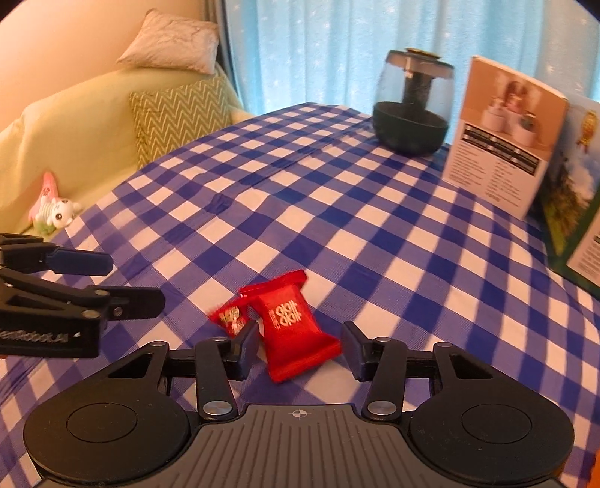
how far the blue-and-white checked tablecloth located at [375, 233] from the sofa located at [75, 131]
Give it in inches. Tell me briefly.
Answer: Straight line: 46.5 in.
how far behind the smaller red packet located at [231, 319], depth-wise, is the sofa located at [75, 131] (inches)? Answer in a sentence.
Answer: My estimate is 22.9 in.
Could you estimate how far the larger red packet located at [294, 327] is from the camera (inches)? Tell me briefly.
Answer: 6.6 in.
If you measured from the camera, would the blue-and-white checked tablecloth located at [375, 233] or the spot at [294, 309] be closer? Answer in a sentence.
Answer: Pretty sure it's the spot at [294, 309].
Estimate, in the real 3D scene, the distance from the smaller red packet located at [231, 319] to the larger red packet located at [294, 327]. Give it in inches. Tell me briefly.
Answer: Roughly 1.7 in in a straight line.
Which is more close to camera, the spot at [388, 75] or the spot at [534, 231]? Answer in a sentence.
Answer: The spot at [534, 231] is the nearer one.
Tell me how far into the scene the spot at [242, 229] sits, measured from the camera. Give it in inches. Tell me briefly.
Answer: 10.3 in, roughly.
